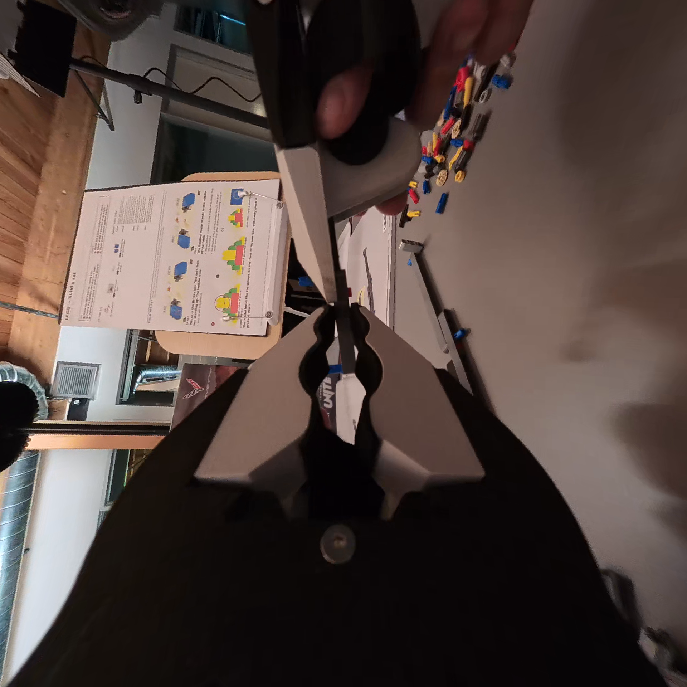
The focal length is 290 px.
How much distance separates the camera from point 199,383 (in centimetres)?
46.5

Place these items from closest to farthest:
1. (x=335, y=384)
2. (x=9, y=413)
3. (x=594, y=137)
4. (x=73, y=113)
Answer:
(x=594, y=137) < (x=335, y=384) < (x=9, y=413) < (x=73, y=113)

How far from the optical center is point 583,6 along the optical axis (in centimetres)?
14.2

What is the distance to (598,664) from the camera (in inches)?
1.50

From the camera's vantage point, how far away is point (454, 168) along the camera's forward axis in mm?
226

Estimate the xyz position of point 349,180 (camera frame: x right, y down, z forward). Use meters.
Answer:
(0.002, -0.067, 0.119)

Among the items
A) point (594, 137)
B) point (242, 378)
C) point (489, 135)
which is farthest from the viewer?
point (489, 135)

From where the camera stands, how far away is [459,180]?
225mm

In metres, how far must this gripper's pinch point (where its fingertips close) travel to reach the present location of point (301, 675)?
0.129

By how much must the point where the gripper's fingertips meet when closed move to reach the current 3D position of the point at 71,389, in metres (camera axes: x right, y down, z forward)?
(-3.078, 0.539, 3.108)

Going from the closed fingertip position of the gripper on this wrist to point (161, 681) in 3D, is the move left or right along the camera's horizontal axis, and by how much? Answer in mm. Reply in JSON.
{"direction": "left", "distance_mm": 23}

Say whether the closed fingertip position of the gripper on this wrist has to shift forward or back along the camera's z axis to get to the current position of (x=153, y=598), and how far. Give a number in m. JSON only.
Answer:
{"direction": "back", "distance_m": 0.109}

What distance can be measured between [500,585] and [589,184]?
165mm

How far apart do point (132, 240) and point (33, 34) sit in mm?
438

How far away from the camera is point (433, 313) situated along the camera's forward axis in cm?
23.3

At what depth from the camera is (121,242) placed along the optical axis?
56.1 cm

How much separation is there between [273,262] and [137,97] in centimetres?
56.6

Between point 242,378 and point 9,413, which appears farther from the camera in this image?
point 9,413

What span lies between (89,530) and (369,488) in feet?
15.237

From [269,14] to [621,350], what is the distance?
0.546 feet

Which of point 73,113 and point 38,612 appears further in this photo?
point 73,113

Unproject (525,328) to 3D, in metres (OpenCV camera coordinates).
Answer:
(0.099, -0.008, 0.157)

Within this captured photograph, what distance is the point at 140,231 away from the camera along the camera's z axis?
0.554 m

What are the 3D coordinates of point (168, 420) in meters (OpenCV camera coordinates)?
(-2.147, 0.943, 3.541)

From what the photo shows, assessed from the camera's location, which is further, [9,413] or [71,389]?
[71,389]

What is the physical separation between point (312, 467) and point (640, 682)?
0.198 ft

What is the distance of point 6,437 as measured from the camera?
1.279 meters
